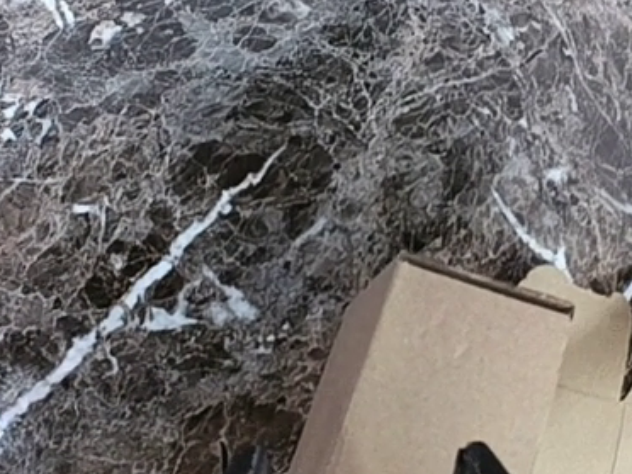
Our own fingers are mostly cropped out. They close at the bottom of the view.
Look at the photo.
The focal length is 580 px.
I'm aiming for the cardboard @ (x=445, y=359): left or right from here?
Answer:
Right
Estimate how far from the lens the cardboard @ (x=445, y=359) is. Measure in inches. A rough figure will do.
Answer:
~5 inches
